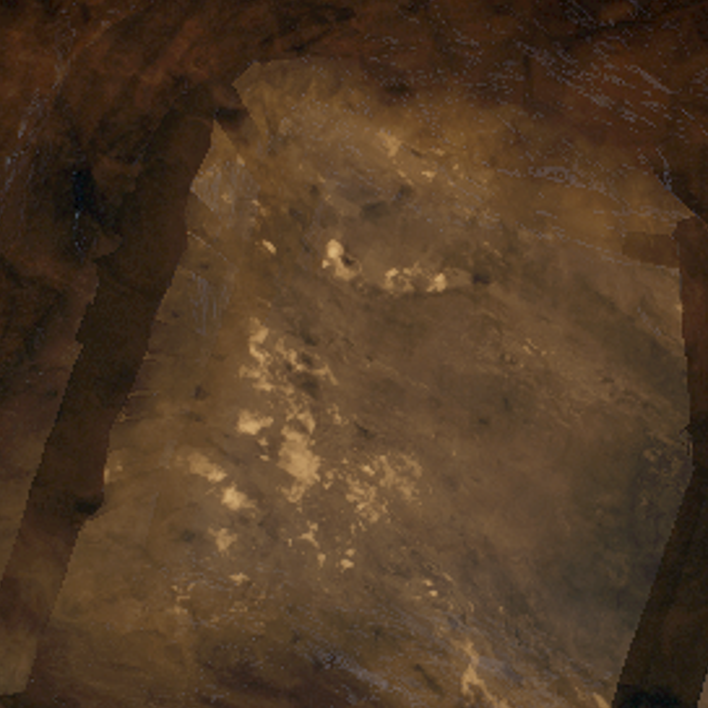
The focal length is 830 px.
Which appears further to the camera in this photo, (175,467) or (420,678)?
(175,467)

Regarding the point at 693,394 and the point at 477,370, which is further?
the point at 477,370

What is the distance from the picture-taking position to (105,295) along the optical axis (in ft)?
18.1

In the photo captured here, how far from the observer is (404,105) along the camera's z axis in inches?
254

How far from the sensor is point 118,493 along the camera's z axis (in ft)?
23.4

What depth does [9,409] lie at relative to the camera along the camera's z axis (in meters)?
6.56

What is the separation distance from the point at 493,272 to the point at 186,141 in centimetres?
497

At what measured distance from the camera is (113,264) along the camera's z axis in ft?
18.2

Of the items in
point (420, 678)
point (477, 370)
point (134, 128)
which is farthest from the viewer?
point (477, 370)

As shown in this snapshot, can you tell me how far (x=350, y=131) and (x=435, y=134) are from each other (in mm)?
1464

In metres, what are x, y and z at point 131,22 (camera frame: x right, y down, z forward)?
(-1.15, -1.80, 5.03)

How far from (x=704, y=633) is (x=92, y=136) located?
486 centimetres

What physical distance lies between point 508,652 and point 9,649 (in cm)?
564

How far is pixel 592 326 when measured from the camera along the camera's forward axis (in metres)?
10.1

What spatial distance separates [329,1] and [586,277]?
5.78 meters

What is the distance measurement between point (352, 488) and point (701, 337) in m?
5.66

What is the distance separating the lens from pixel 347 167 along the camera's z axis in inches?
358

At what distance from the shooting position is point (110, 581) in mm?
7644

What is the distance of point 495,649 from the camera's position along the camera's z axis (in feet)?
30.2

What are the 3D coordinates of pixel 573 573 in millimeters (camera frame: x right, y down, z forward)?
(2922, 2914, 10482)

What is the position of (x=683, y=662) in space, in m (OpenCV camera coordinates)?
(2.18, 2.05, 5.09)

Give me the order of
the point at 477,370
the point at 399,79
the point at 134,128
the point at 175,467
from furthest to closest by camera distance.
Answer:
the point at 477,370
the point at 175,467
the point at 399,79
the point at 134,128

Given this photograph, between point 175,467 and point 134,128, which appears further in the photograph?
point 175,467
